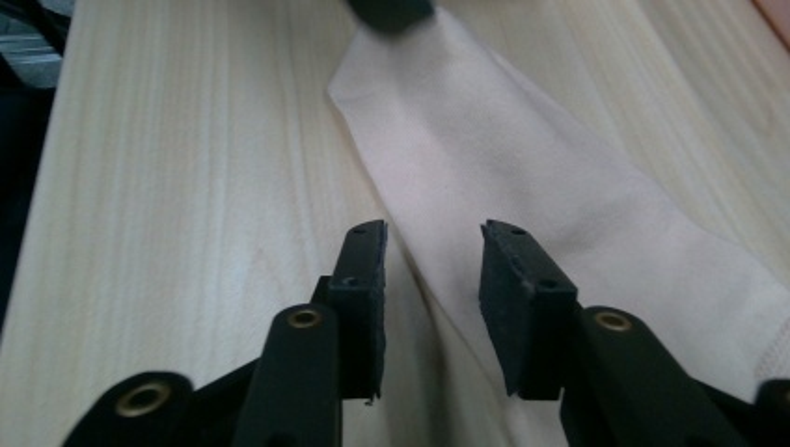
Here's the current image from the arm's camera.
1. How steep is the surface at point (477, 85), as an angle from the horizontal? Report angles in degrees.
0 deg
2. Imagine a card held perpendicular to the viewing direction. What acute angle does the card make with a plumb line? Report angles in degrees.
66 deg
